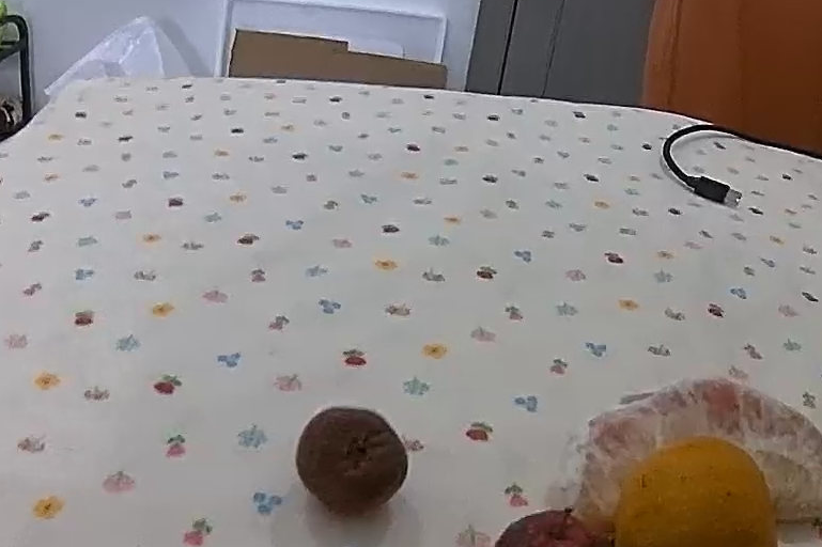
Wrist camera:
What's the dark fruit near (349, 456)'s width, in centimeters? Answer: about 2.5 cm
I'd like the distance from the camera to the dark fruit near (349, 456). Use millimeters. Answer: about 176 mm
